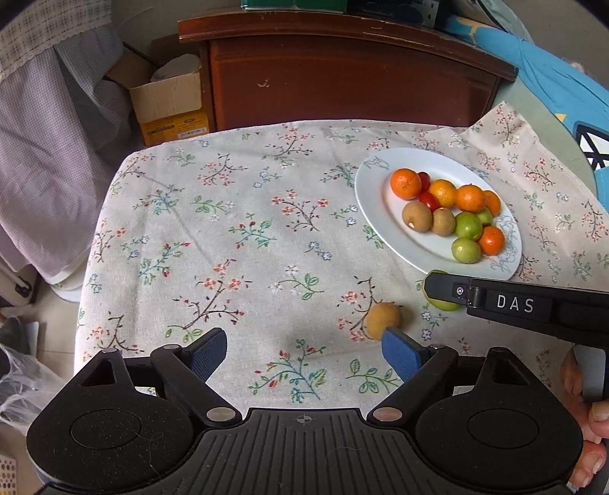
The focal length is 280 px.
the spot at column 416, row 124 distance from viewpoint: 37.8 cm.
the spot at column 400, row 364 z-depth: 11.5 cm.
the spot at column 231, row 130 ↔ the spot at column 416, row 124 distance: 27.6 cm.
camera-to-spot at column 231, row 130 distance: 33.1 cm.
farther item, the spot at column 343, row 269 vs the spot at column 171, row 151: The spot at column 171, row 151.
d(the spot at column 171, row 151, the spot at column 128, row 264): 16.5 cm.
